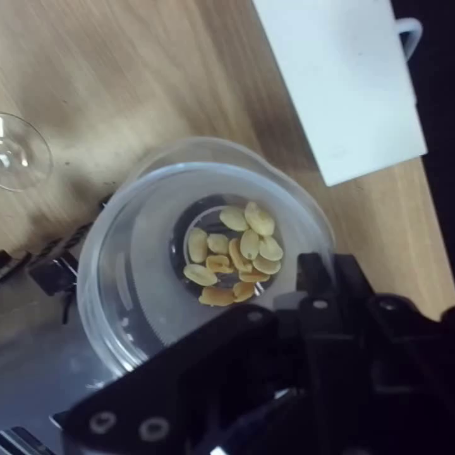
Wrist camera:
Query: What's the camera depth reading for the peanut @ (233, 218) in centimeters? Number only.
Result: 23.1
